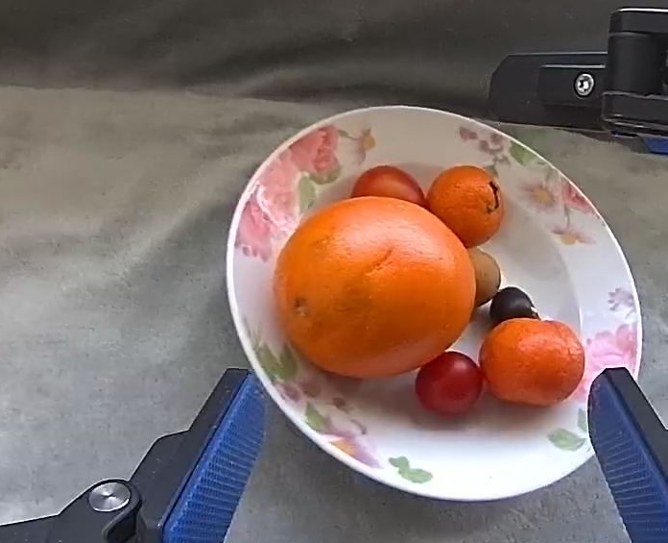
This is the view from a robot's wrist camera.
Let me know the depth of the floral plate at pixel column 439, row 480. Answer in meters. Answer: 0.190 meters
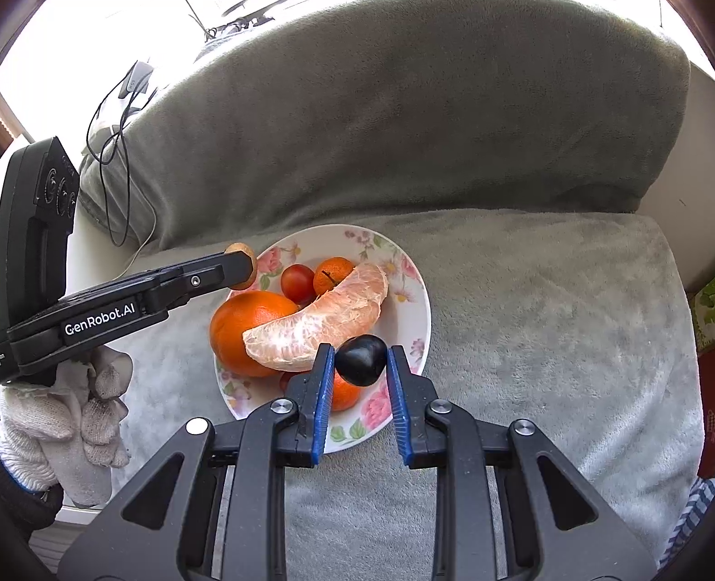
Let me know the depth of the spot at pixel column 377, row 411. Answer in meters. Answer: 0.160 meters
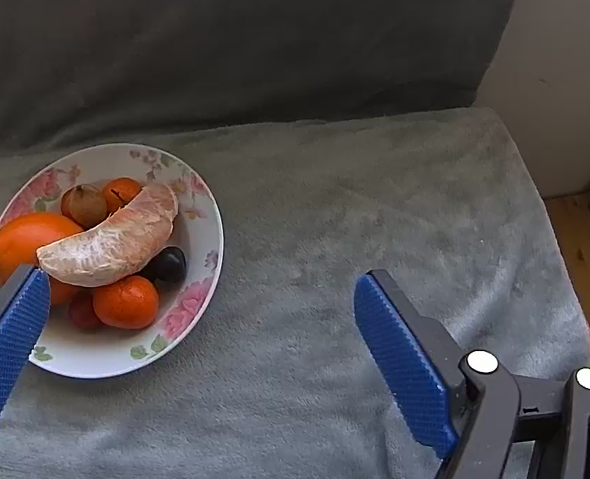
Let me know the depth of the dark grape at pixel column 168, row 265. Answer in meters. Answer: 0.266 meters
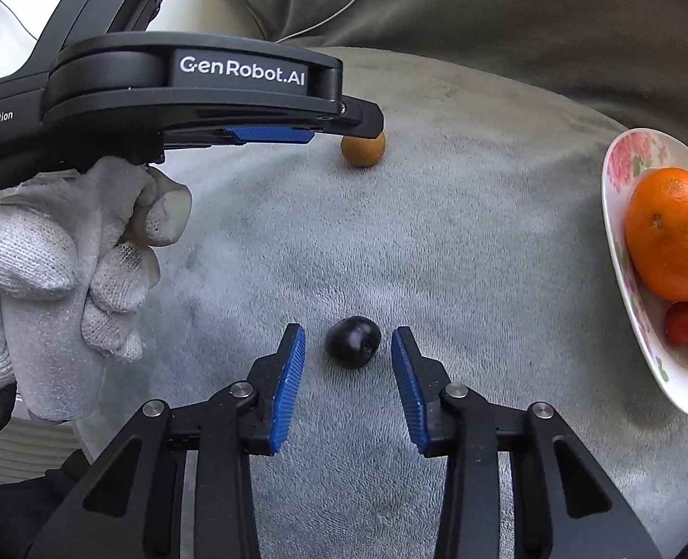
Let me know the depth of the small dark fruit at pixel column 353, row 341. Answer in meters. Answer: 0.123 meters
